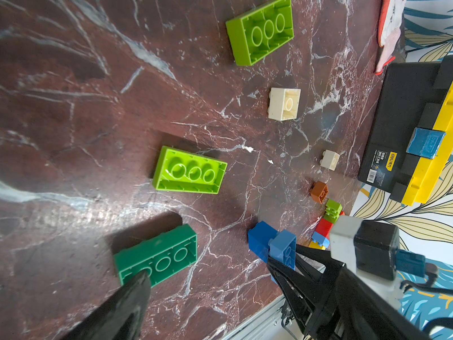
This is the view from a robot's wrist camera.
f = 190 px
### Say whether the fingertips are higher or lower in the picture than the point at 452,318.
Higher

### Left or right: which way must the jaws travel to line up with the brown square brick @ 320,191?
right

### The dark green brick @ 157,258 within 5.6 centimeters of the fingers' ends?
No

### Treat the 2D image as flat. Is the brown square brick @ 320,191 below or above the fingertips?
Above

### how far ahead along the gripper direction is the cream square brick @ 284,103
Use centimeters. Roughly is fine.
16

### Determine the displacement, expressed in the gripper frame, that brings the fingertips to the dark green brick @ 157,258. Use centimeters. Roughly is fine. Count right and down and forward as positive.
-7, 5, 5

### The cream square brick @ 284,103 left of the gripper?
No

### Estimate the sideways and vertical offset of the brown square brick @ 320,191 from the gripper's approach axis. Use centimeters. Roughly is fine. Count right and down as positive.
15, 12

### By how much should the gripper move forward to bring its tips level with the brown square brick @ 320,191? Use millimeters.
258

